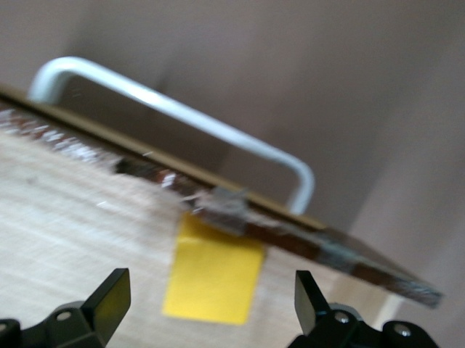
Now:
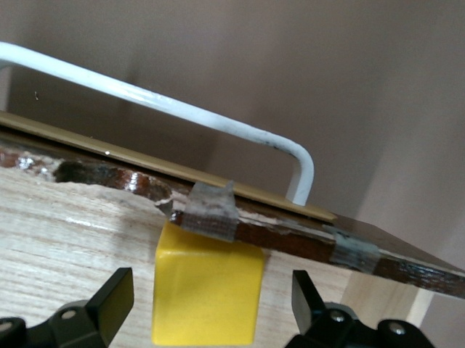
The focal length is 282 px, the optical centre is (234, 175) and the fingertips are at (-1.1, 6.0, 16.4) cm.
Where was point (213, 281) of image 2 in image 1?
[218, 268]
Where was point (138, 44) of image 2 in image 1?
[172, 56]
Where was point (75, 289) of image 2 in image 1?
[97, 265]
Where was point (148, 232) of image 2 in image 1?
[166, 221]
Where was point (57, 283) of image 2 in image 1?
[82, 257]
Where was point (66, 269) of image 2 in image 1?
[92, 246]
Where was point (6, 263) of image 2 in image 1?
[43, 235]
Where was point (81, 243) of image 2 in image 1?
[109, 225]
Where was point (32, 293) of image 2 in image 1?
[59, 265]
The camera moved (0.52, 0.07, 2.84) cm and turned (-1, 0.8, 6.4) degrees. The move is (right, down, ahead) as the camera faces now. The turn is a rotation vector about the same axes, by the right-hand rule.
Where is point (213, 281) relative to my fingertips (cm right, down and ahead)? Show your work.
Match in image 1: (218, 268)
Lens distortion: small
Corrected for the turn = (218, 268) rotated by (1, -0.8, -6.4) degrees = (224, 264)
Shift in y = 264 - 281 = -17 px
Pixels from centre = 264 - 175 = 89 px
Depth = (focal length × move down - pixels from centre × move ahead) / shift = (282 × 0.07 - 89 × 2.84) / (-17) = (19.74 - 252.76) / (-17) = -233.02 / (-17) = 13.7 cm
Right of the camera = (x - centre x) × depth / focal length = (213 - 234) × 13.7 / 282 = -1.0 cm
Down from the camera = (y - centre y) × depth / focal length = (281 - 175) × 13.7 / 282 = 5.1 cm
From the fingertips = (right, down, depth) - fingertips = (-1.0, 5.1, 13.7) - (-1.1, 6.0, 16.4) = (0.1, -0.9, -2.7) cm
Between the fingers? maybe
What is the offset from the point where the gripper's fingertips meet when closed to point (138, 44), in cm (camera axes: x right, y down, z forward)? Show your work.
Match in image 1: (172, 56)
Lens distortion: small, but the shift is too small to rely on once the turn is undone
Depth by eye ≈ 24.8 cm
Right of the camera = (x - centre x) × depth / focal length = (138 - 234) × 24.8 / 282 = -8.4 cm
Down from the camera = (y - centre y) × depth / focal length = (44 - 175) × 24.8 / 282 = -11.5 cm
From the fingertips = (right, down, depth) - fingertips = (-8.4, -11.5, 24.8) - (-1.1, 6.0, 16.4) = (-7.3, -17.5, 8.4) cm
Between the fingers? no
